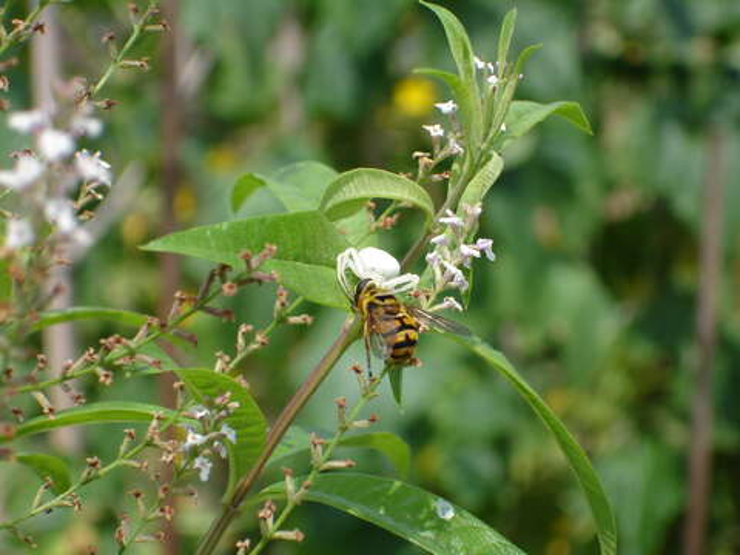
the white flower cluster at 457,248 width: 0.01 m
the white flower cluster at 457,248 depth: 0.23 m
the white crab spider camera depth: 0.24 m
